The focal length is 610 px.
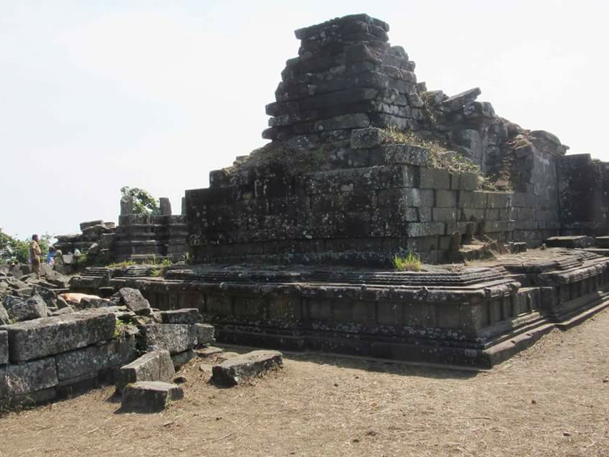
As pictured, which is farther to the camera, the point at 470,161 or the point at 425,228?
the point at 470,161

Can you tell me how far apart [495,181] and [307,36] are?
4.99 metres

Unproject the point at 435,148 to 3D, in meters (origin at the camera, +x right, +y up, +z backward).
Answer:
(2.29, 1.41, -10.76)

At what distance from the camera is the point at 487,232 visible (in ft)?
36.1

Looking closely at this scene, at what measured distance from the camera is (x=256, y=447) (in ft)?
15.7

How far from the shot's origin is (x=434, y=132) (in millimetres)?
12462

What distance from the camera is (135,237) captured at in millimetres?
19626

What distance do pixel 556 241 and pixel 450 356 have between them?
7690mm

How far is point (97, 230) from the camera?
2253 centimetres

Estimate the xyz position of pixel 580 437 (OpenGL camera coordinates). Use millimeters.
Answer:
(2148, -1623, -4796)

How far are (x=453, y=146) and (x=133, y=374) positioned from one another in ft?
28.0

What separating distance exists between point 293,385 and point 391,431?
1728 mm

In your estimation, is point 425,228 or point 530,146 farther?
point 530,146

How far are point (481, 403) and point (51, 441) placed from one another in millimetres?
3824

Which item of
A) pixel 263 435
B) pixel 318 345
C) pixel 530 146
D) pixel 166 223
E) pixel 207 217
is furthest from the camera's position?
pixel 166 223

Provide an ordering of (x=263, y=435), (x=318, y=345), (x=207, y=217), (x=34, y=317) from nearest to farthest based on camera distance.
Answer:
(x=263, y=435) → (x=34, y=317) → (x=318, y=345) → (x=207, y=217)

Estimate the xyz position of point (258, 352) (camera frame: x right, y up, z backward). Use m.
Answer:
(-0.55, -1.47, -7.27)

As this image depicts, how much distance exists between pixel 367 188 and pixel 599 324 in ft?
14.4

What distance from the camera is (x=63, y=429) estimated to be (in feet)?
17.6

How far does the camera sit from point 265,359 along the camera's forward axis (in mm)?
6923

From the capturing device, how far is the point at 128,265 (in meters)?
12.1

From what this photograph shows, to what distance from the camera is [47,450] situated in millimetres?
4840
